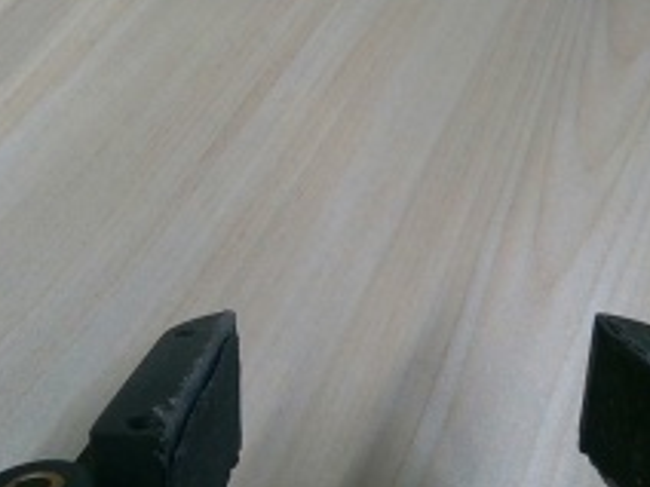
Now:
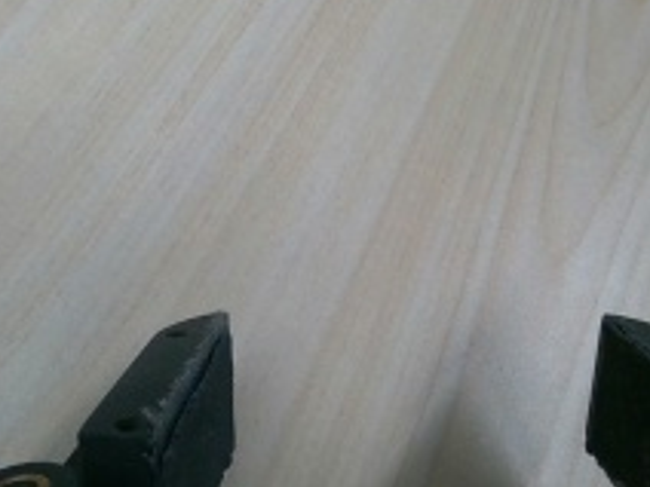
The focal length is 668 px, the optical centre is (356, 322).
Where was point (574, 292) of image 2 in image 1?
[561, 313]
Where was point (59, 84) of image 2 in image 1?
[119, 117]
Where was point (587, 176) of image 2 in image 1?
[574, 213]
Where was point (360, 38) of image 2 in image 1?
[378, 87]
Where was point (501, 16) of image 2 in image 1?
[502, 73]
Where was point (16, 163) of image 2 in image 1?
[81, 183]
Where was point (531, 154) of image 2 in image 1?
[526, 192]
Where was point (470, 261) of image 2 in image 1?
[469, 283]
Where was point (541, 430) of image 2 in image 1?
[528, 431]
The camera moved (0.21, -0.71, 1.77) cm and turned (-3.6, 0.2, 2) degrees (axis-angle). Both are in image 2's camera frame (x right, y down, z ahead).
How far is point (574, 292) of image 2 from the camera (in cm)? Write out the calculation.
Same point in image 1: (561, 313)
Lens distortion: small
Without the rotation = (561, 313) rotated by (3.6, -0.2, -2) degrees = (558, 264)
Shift in y = 264 − 292 = -28 px
Pixels from centre = 264 − 322 = -58 px
Depth = (focal length × move down − pixels from centre × move ahead) ÷ shift = (668 × (-0.71) − (-58) × 1.77) ÷ (-28) = (-474.28 − (-102.66)) ÷ (-28) = -371.62 ÷ (-28) = 13.3 cm
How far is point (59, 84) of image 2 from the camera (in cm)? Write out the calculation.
Same point in image 1: (119, 117)
Lens distortion: small
Without the rotation = (119, 117) rotated by (3.6, -0.2, -2) degrees = (103, 79)
Shift in x = 103 − 59 = 44 px
Pixels from centre = 103 − 356 = -253 px
Depth = (focal length × move right − pixels from centre × move ahead) ÷ shift = (668 × 0.21 − (-253) × 1.77) ÷ 44 = (140.28 − (-447.81)) ÷ 44 = 588.09 ÷ 44 = 13.4 cm
